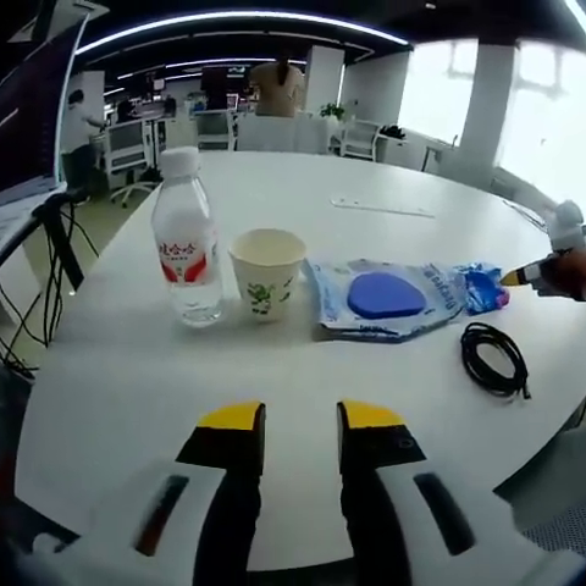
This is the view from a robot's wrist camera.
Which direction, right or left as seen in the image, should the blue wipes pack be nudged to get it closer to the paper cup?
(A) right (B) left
(B) left

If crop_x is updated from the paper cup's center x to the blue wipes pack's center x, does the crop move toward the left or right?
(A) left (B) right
(B) right

